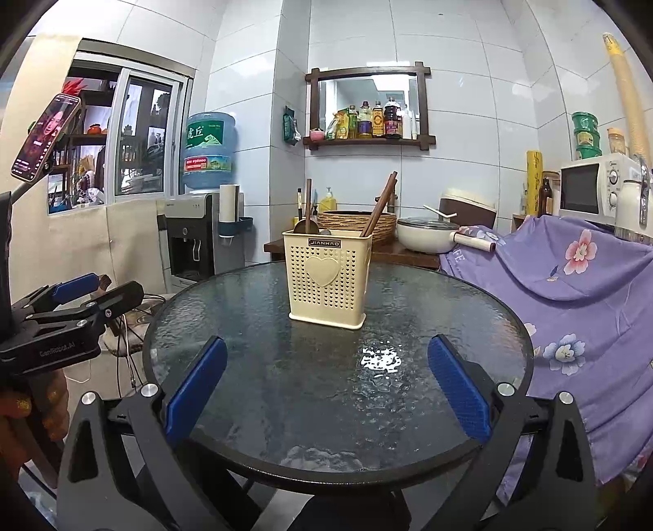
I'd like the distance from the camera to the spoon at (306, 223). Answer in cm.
approximately 44.2 cm

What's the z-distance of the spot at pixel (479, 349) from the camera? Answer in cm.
approximately 33.3 cm

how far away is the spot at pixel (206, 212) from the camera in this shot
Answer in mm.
approximately 992 mm

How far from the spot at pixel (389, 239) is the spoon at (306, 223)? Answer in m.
approximately 0.801 m

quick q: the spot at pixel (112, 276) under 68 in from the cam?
yep

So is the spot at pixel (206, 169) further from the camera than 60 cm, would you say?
yep

